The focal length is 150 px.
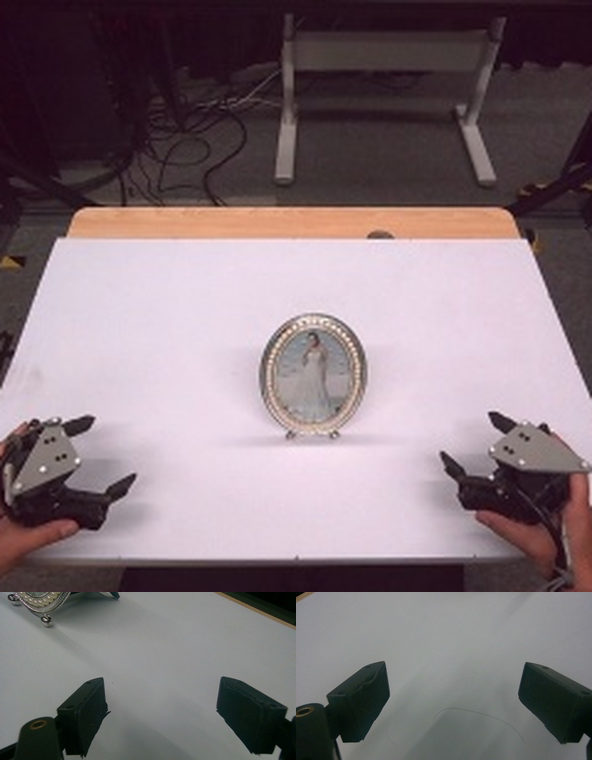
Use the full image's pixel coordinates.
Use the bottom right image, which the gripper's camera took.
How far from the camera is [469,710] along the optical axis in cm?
12.6

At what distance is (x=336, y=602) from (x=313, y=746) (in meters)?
0.32

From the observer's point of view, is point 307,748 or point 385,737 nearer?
point 307,748

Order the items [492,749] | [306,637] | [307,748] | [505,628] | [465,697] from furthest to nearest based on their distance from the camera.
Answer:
[306,637]
[505,628]
[465,697]
[492,749]
[307,748]

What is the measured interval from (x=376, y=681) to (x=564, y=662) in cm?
15.5

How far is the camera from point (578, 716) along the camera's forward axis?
61mm

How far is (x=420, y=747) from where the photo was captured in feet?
0.38

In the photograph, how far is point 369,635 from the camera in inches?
8.08

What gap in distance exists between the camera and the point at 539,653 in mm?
145

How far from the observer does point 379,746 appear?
0.12 metres

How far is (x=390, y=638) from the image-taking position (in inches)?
7.63

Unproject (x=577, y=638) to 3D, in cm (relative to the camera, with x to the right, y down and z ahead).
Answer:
(13.0, -3.7, 14.7)

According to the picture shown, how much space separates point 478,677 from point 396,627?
134mm

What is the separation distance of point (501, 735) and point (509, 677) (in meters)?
0.05

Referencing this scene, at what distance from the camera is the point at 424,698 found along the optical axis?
0.14 m

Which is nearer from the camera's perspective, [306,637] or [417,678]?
[417,678]

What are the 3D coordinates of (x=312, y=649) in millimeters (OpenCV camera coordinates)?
(-182, -36, 208)

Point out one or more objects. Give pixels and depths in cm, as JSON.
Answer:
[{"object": "hair", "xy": [477, 712], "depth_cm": 12.4}]
